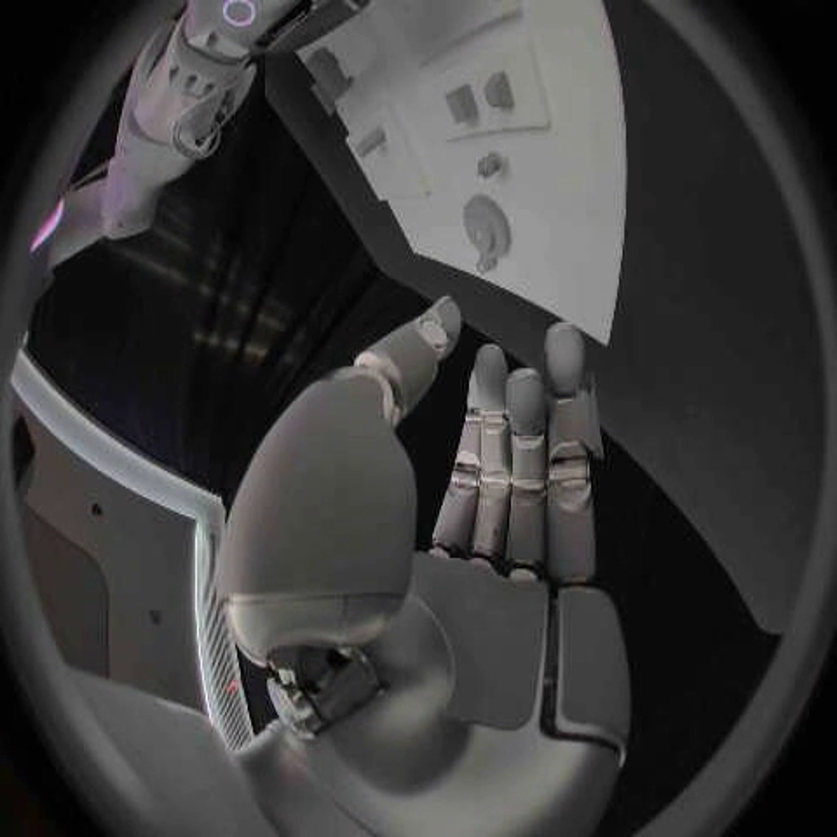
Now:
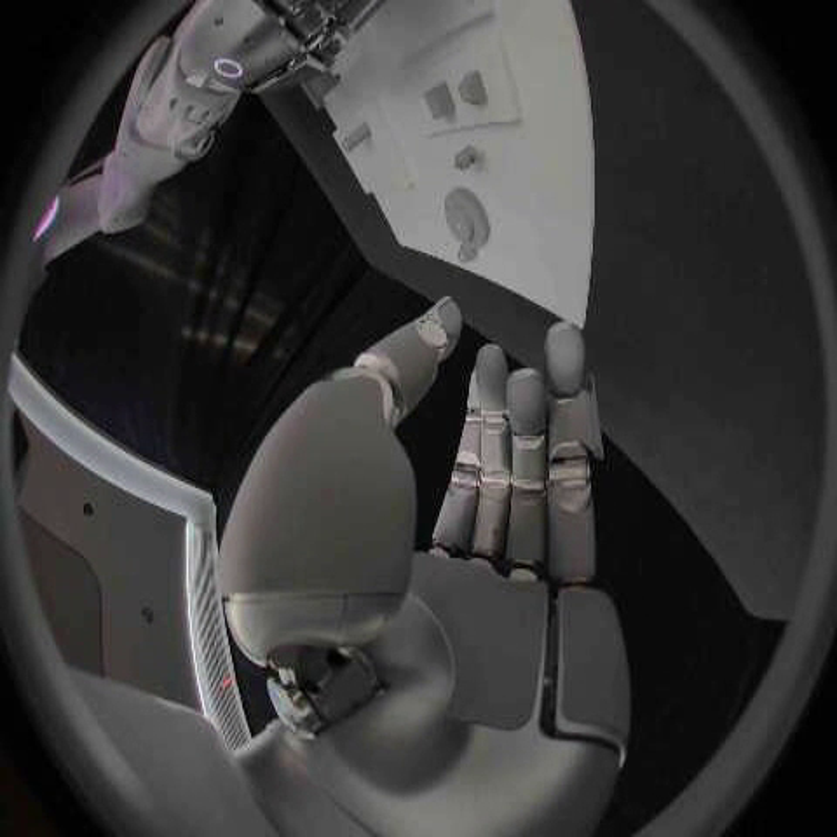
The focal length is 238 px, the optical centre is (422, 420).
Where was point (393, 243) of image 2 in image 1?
[407, 251]
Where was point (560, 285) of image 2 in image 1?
[584, 298]
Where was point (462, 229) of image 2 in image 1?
[483, 238]
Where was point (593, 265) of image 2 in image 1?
[620, 281]
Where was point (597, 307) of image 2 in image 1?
[621, 323]
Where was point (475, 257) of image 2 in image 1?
[494, 267]
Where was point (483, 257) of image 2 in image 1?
[504, 267]
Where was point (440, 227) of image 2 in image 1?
[458, 236]
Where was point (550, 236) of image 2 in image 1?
[576, 249]
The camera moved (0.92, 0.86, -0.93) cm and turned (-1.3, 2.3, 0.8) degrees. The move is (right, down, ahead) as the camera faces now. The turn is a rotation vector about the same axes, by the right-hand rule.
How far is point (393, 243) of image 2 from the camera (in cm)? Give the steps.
In image 1: (407, 251)
Lens distortion: too large to triangulate
Estimated depth ≈ 48.4 cm
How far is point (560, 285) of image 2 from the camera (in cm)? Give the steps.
In image 1: (584, 298)
Lens distortion: too large to triangulate
Estimated depth ≈ 19.0 cm
